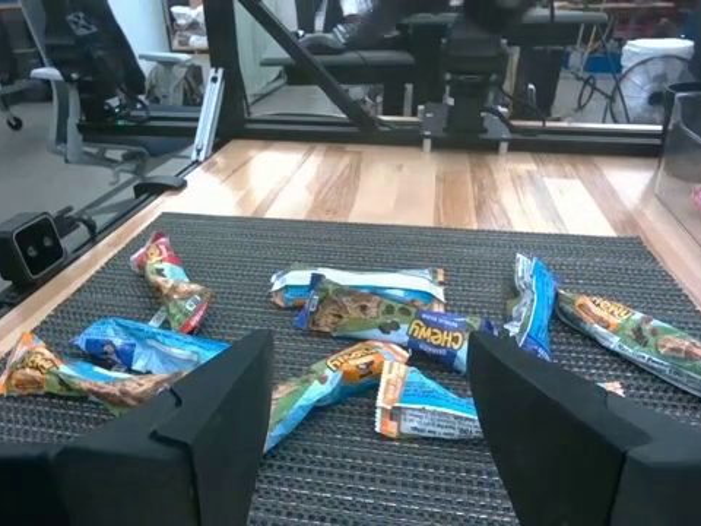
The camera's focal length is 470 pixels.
Estimate, in the real 3D scene, the distance from the spot at (596, 224) to the spot at (53, 304). Use millimeters. -> around 506 mm
How far is the spot at (294, 76) to the spot at (697, 187) (millimeters)? -> around 619 mm
I need the depth offset of the spot at (88, 72) relative to the spot at (697, 187), please. Use millimeters. -> around 273 mm
Roughly how far is the spot at (88, 72) from the spot at (656, 135) in the actual scene (millimeters)? -> around 868 mm
Please verify whether the lens is less than 800 mm from the spot at (694, 323). Answer yes or no. -> yes
